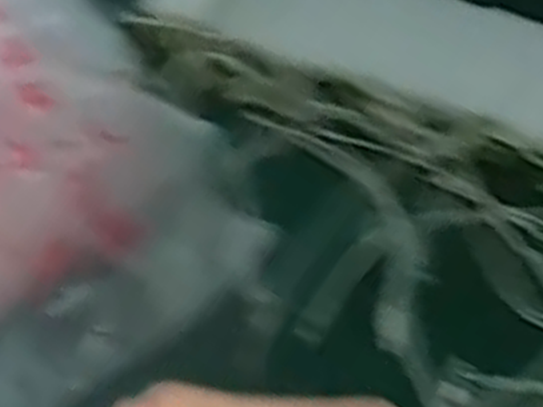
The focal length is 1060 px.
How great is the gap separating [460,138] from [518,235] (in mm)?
70

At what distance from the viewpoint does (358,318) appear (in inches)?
18.23

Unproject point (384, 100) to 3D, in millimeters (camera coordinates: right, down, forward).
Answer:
(58, -53, 559)

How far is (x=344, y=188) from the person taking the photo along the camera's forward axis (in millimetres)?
518

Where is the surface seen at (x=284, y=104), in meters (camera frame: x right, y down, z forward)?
(0.007, -0.052, 0.561)

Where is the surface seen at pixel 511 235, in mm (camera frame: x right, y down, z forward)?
(109, 15, 494)

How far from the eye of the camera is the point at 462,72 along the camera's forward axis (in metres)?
0.596

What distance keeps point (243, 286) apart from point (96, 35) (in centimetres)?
16.3

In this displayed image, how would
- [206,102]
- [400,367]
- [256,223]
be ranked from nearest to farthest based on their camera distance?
[400,367] → [256,223] → [206,102]

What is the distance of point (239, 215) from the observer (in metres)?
0.512

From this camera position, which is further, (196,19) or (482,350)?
(196,19)

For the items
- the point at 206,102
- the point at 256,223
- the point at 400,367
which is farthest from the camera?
the point at 206,102

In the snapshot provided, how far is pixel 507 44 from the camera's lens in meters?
0.600

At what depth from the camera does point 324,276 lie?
1.520ft

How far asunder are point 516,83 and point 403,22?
0.240 feet

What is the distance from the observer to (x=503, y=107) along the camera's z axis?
0.582 meters

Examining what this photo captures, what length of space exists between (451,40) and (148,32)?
0.558 ft

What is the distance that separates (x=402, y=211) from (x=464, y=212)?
0.029 m

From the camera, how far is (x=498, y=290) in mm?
476

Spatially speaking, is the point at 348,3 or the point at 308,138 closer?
the point at 308,138

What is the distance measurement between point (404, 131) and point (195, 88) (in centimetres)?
11.6

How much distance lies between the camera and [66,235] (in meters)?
0.439

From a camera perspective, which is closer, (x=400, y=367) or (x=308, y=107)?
(x=400, y=367)
